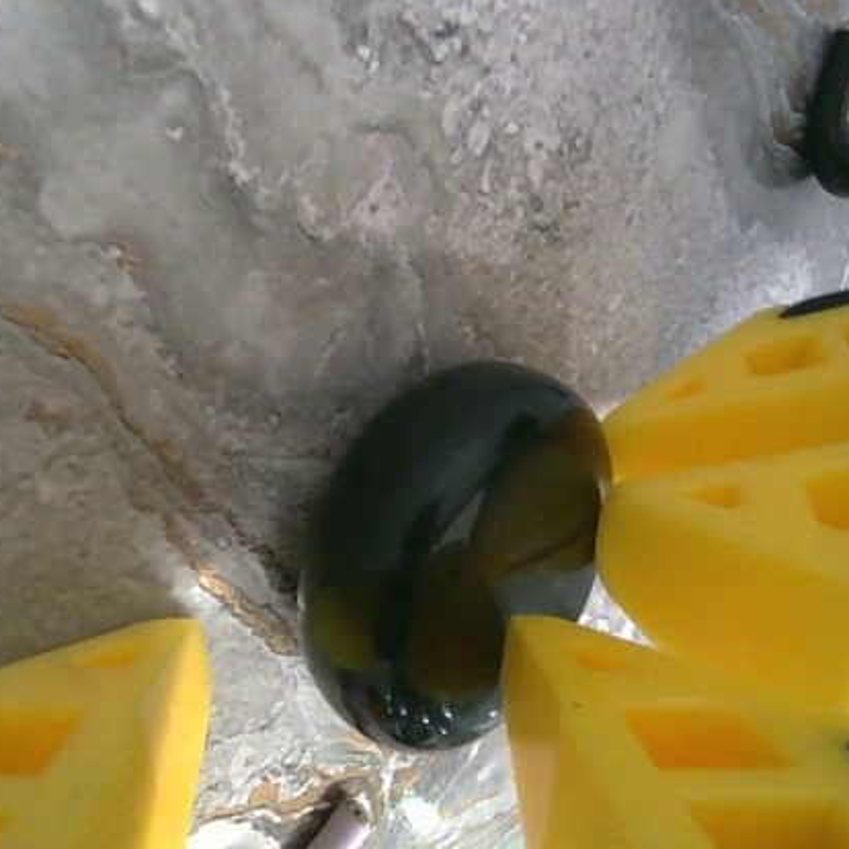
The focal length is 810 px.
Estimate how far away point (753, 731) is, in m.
0.066
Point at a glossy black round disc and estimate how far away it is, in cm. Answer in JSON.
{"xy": [456, 521], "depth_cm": 8.7}
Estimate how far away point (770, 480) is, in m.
0.092
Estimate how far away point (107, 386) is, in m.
0.076
